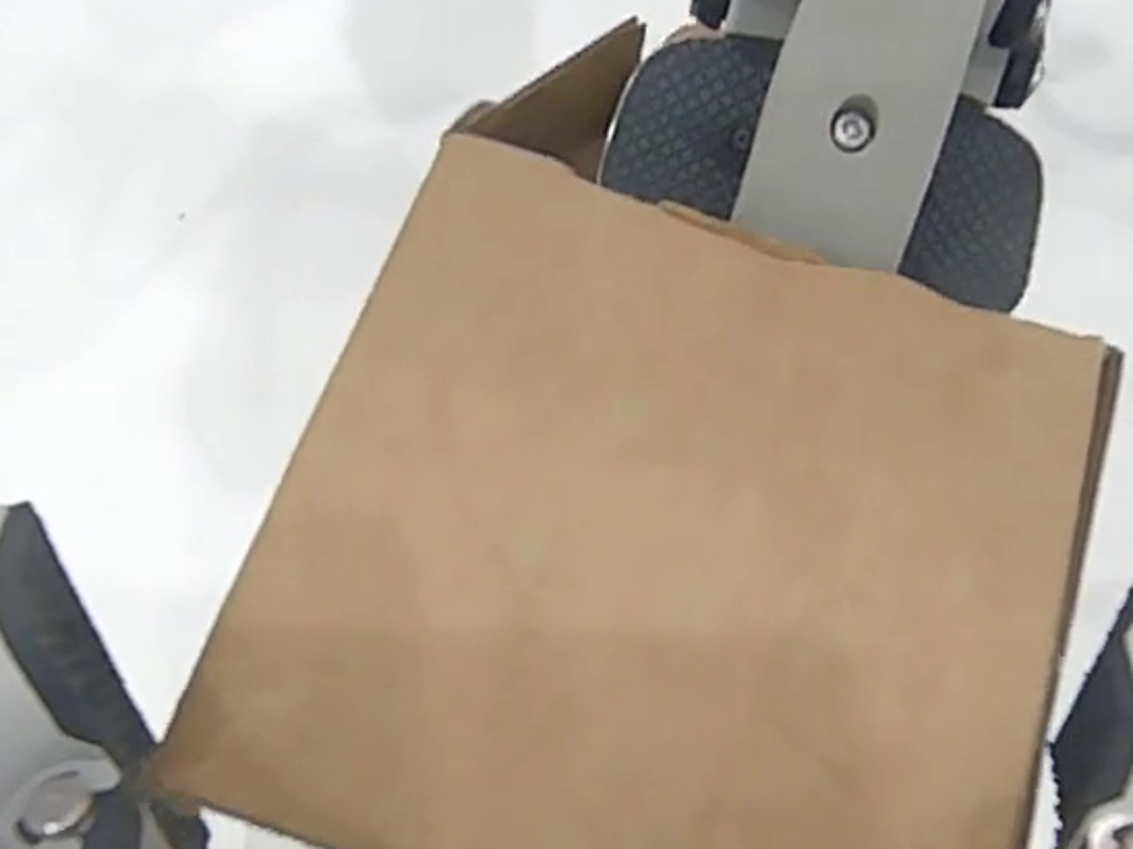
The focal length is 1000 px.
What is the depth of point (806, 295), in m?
0.108
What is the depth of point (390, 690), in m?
0.095
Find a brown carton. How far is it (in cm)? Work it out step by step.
Position in the image: (684, 593)
Endpoints: (322, 400), (1055, 665)
Size in the image = √((1055 − 322)² + (665 − 400)²) = 779 px
Real size ≈ 8.1 cm
Distance = focal length × real size / size in the image = 1000 × 8.1 / 779 = 10.4 cm
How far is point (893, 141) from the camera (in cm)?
10.8
